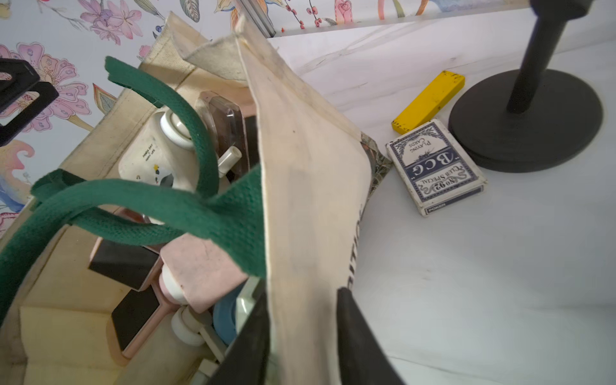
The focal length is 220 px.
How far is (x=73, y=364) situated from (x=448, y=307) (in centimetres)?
35.0

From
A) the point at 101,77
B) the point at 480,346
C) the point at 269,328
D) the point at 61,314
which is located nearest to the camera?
the point at 269,328

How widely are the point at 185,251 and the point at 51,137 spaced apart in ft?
1.687

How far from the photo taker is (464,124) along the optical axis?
23.4cm

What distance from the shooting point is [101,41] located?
434 millimetres

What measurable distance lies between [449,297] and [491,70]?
252 millimetres

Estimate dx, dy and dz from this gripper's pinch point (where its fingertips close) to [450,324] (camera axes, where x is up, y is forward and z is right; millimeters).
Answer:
(-65, 95, 132)

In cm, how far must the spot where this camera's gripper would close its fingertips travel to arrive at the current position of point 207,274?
9.8

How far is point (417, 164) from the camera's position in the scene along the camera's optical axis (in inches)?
9.46

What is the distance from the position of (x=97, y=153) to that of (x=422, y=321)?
34.2 cm

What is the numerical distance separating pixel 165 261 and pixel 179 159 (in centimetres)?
7.3

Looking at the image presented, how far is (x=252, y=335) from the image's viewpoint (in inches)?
2.40

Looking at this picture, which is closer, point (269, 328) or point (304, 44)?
point (269, 328)

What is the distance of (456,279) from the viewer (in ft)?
0.656

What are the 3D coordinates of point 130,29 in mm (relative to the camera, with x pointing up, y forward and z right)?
(307, 456, -362)

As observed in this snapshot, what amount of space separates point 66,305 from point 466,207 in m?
0.411

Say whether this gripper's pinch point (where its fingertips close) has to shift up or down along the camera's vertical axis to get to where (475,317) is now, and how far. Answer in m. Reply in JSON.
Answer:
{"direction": "down", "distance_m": 0.056}

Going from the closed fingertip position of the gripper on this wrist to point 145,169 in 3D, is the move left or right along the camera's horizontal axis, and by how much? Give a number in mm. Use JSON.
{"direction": "left", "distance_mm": 117}

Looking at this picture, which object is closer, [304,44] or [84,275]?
[84,275]

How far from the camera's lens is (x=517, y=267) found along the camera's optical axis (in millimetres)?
183

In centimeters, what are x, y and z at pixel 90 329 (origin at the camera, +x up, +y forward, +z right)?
(-13.8, 21.9, -21.4)

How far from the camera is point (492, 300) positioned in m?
0.183

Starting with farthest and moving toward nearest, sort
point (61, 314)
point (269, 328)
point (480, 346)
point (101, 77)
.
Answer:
point (101, 77)
point (61, 314)
point (480, 346)
point (269, 328)

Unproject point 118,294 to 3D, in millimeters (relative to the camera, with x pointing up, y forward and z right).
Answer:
(-113, 238, -202)

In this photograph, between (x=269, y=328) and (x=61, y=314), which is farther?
(x=61, y=314)

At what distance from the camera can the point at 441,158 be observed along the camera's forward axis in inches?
9.06

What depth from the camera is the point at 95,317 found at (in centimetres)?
22.6
